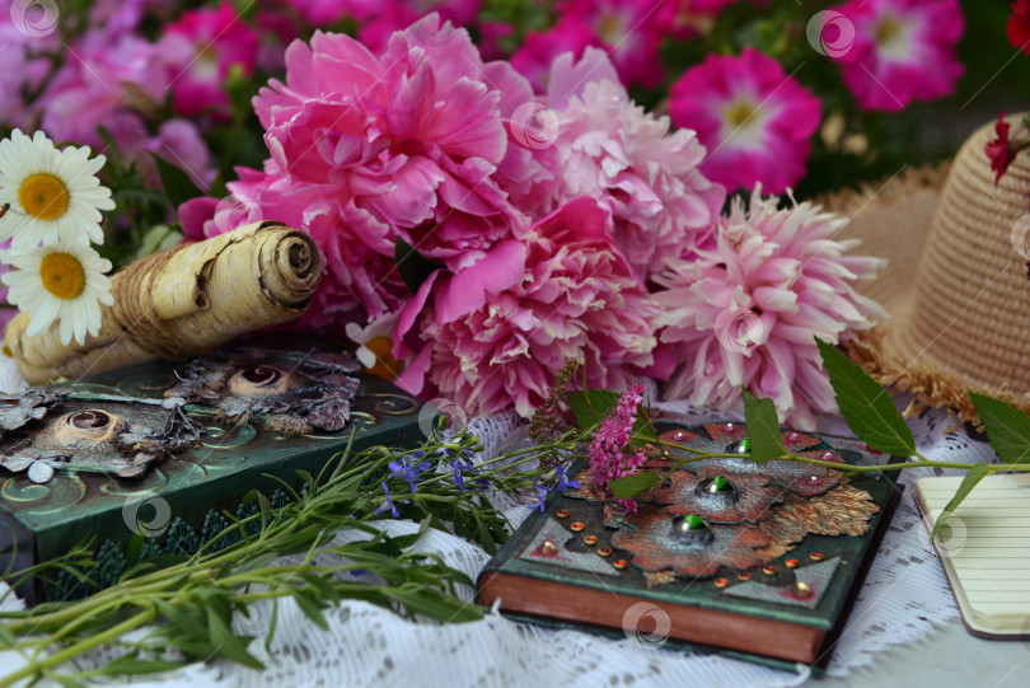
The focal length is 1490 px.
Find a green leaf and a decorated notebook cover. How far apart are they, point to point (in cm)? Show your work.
Green leaf: pixel (866, 405), depth ≈ 70.3 cm
Decorated notebook cover: pixel (706, 544), depth ≈ 66.4 cm
Offset across the image ≈ 10.1 cm
Depth offset = 70.3 − 66.4 = 3.9 cm
Straight-line distance = √(offset across the image² + depth offset²) = √(10.1² + 3.9²) = 10.8 cm
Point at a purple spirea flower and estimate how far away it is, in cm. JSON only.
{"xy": [618, 444], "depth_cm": 69.9}
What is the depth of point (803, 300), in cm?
80.1
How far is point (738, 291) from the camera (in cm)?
78.7
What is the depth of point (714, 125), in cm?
96.3
